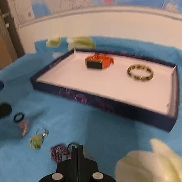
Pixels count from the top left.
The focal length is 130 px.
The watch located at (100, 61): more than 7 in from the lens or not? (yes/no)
yes
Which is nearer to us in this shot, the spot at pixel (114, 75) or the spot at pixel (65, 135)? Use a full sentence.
Of the spot at pixel (65, 135) and the spot at pixel (114, 75), the one nearer the lens is the spot at pixel (65, 135).
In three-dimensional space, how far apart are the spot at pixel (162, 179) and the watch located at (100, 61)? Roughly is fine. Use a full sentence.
The estimated distance from the watch located at (100, 61) to the spot at pixel (162, 179) is 11 in.
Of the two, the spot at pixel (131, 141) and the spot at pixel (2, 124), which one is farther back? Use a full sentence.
Of the spot at pixel (131, 141) and the spot at pixel (2, 124), the more remote from the camera is the spot at pixel (2, 124).
